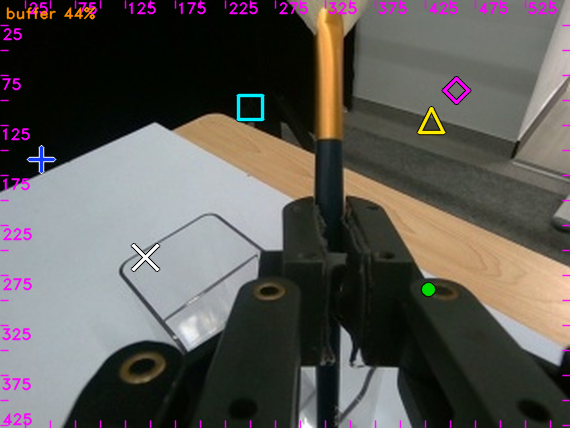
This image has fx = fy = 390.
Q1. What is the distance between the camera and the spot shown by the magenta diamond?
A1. about 60.3 inches

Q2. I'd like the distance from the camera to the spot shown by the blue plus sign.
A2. about 34.3 inches

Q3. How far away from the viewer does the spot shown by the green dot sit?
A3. about 2.8 inches

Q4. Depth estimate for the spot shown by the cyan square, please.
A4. about 54.1 inches

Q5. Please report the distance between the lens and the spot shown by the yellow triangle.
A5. about 65.6 inches

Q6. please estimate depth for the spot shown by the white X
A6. about 8.2 inches

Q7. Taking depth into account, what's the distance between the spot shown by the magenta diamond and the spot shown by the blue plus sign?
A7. about 57.0 inches

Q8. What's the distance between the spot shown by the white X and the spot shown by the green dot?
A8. about 6.8 inches

